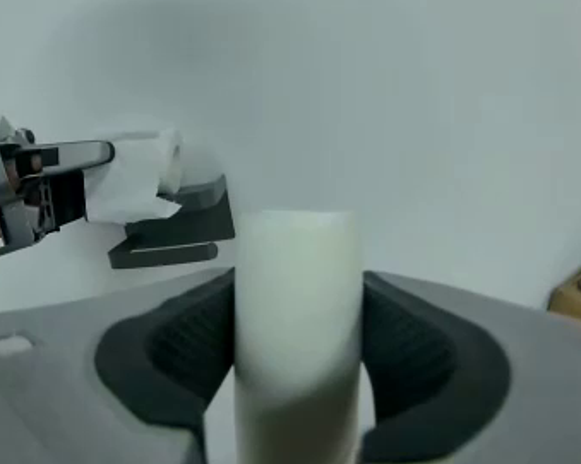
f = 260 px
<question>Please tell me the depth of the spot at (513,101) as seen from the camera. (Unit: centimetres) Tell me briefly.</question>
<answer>The depth of the spot at (513,101) is 33.7 centimetres.</answer>
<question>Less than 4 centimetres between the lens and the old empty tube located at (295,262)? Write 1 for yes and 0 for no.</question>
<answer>0</answer>
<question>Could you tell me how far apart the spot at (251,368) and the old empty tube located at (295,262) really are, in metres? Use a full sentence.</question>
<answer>The vector from the spot at (251,368) to the old empty tube located at (295,262) has a length of 0.052 metres.</answer>
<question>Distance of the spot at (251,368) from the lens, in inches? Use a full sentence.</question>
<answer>From the viewpoint of this photo, the spot at (251,368) is 4.3 inches away.</answer>
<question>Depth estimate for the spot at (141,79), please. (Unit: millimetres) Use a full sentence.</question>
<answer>Along the camera's viewing axis, the spot at (141,79) is 299 millimetres out.</answer>
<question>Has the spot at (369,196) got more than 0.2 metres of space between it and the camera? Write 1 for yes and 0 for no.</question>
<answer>1</answer>
